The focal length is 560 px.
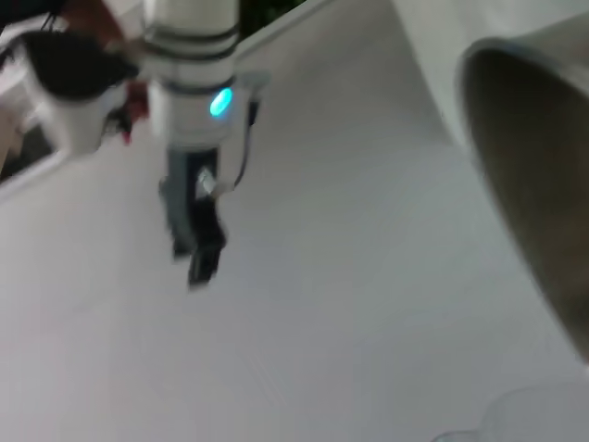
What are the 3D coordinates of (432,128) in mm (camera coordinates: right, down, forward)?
(185, -124, 759)

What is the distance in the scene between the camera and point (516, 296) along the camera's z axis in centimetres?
59.3

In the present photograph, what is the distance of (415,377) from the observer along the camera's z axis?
589mm

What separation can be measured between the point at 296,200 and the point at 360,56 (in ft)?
0.904

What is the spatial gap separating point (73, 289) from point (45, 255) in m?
0.119

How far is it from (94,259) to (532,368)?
65.9 cm

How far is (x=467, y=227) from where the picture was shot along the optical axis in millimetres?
660

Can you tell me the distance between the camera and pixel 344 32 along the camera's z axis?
949 mm

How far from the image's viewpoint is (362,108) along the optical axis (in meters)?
0.833

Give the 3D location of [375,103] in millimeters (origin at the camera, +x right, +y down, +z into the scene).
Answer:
(118, -172, 829)

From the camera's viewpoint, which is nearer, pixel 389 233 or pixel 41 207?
pixel 389 233

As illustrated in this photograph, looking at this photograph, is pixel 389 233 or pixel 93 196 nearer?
pixel 389 233

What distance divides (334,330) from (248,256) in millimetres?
177

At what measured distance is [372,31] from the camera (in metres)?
0.918

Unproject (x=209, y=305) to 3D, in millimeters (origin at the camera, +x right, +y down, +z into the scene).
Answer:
(-114, 113, 754)

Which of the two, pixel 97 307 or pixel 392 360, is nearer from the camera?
pixel 392 360

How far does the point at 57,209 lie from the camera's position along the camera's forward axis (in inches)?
40.34

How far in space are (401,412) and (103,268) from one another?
0.527 metres

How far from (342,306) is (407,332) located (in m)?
0.085

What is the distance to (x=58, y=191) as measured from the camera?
1.055 metres

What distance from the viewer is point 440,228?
2.206 ft
